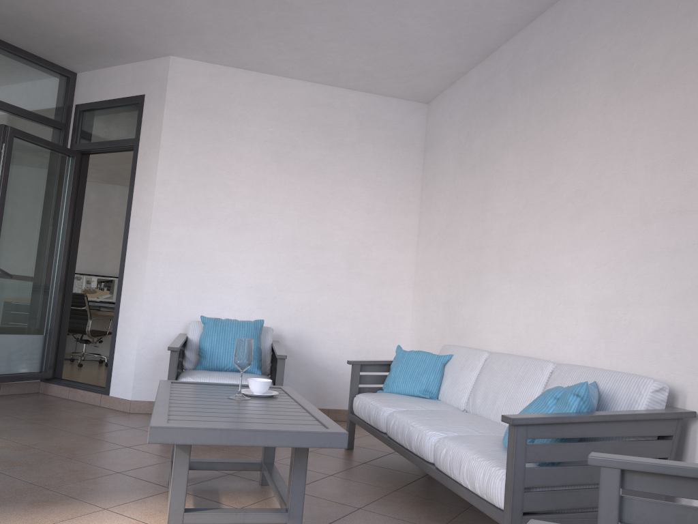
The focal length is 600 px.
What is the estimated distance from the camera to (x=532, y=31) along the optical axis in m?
3.91

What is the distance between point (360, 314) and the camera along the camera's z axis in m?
5.28

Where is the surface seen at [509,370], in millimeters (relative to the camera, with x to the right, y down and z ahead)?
(880, 596, 3314)

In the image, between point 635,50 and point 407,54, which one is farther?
point 407,54

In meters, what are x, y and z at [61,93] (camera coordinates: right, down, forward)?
(-2.60, -1.52, 5.46)

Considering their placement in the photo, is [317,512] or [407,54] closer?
[317,512]

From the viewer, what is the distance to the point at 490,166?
4.27m

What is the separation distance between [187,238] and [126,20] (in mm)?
1682

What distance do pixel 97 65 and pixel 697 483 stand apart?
17.8 ft

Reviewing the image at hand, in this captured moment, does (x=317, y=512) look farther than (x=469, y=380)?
No

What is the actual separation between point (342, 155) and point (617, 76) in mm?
2671

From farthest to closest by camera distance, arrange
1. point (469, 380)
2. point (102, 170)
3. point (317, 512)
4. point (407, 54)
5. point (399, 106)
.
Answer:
point (102, 170)
point (399, 106)
point (407, 54)
point (469, 380)
point (317, 512)

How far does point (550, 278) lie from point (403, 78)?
2.37 meters

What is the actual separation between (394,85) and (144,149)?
218 centimetres

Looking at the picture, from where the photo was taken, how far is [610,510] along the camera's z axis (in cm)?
154

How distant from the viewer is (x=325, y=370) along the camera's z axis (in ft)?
17.0

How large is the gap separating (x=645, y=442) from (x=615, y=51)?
1952 millimetres

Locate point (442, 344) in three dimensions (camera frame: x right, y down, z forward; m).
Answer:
(0.73, 0.65, 4.72)

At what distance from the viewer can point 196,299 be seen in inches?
194

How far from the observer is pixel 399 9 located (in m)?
3.93

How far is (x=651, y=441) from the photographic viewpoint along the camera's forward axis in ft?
7.56

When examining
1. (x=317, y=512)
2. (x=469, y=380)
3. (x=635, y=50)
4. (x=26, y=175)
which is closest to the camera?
(x=317, y=512)

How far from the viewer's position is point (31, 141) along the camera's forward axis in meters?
4.94
